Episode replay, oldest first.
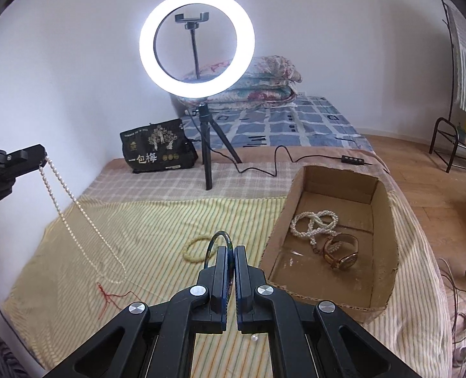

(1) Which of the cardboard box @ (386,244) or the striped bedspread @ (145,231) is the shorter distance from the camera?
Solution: cardboard box
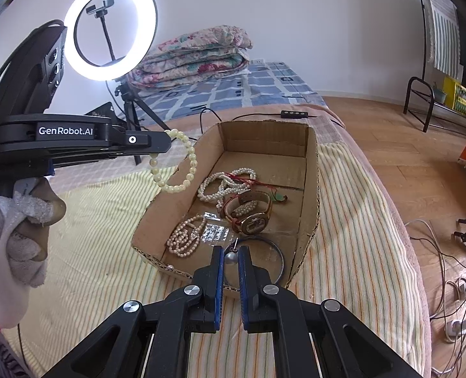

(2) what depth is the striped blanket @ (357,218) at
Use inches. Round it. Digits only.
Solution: 9
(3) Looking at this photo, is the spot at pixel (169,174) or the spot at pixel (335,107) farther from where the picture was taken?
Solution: spot at pixel (335,107)
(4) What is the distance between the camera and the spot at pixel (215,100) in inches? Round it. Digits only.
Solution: 28
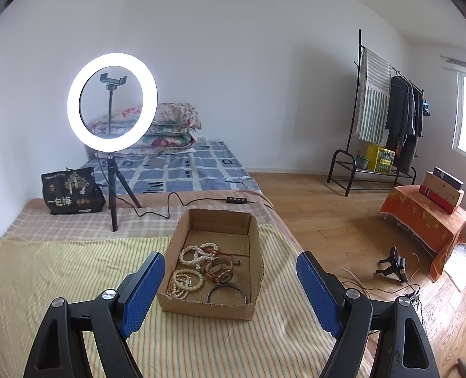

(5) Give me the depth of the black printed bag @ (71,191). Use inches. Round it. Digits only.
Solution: 19
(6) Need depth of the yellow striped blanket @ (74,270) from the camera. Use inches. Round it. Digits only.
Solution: 12
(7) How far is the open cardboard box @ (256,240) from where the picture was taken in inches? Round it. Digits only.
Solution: 16
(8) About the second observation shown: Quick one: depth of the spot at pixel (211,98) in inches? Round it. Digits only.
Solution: 29
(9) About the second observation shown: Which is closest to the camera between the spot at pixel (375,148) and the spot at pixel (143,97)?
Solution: spot at pixel (375,148)
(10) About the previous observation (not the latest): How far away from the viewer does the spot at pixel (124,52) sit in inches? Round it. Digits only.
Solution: 12
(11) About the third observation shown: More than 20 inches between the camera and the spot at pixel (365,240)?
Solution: yes
